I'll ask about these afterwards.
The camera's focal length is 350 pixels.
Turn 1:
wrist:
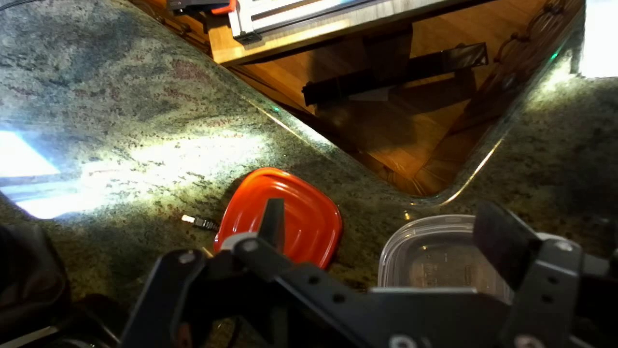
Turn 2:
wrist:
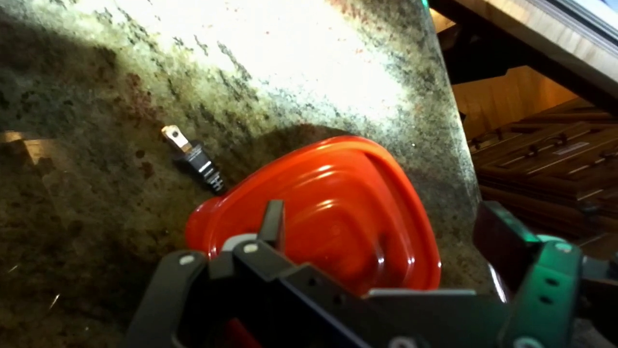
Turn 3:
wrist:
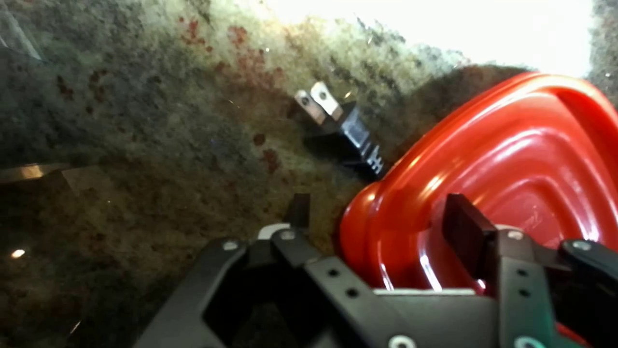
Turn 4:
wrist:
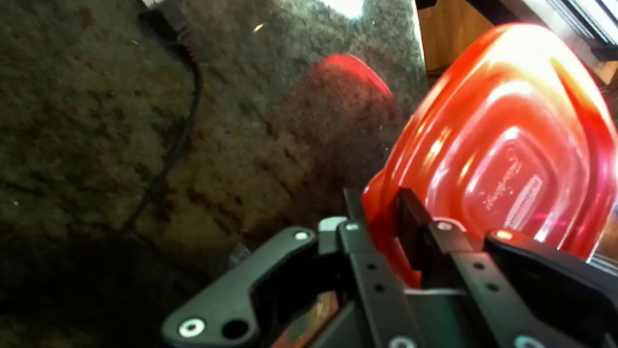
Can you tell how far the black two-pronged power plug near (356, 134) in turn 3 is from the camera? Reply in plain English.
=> The camera sees the black two-pronged power plug near (356, 134) in turn 3 at a depth of 15cm.
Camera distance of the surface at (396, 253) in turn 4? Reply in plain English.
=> The distance between the lens and the surface at (396, 253) in turn 4 is 16cm.
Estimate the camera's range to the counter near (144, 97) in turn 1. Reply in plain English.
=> The distance between the lens and the counter near (144, 97) in turn 1 is 53cm.
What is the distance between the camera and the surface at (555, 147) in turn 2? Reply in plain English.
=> In camera coordinates, the surface at (555, 147) in turn 2 has a depth of 79cm.
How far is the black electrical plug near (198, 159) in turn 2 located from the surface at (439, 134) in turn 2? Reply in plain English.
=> Measured point to point, the black electrical plug near (198, 159) in turn 2 and the surface at (439, 134) in turn 2 are 17cm apart.
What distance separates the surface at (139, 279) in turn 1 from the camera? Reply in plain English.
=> Relative to the camera, the surface at (139, 279) in turn 1 sits at a depth of 55cm.
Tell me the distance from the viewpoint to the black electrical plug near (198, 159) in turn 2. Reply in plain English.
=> From where the picture was taken, the black electrical plug near (198, 159) in turn 2 is about 22cm away.
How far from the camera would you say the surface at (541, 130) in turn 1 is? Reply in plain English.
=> Looking through the camera, the surface at (541, 130) in turn 1 is about 41cm away.
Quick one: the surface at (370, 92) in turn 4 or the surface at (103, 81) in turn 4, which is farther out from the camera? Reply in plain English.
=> Ranking the surface at (103, 81) in turn 4 and the surface at (370, 92) in turn 4 by depth, the farther comes out as the surface at (370, 92) in turn 4.
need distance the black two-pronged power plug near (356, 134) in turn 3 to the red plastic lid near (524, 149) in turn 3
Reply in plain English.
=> As the crow flies, the black two-pronged power plug near (356, 134) in turn 3 to the red plastic lid near (524, 149) in turn 3 is 9cm.
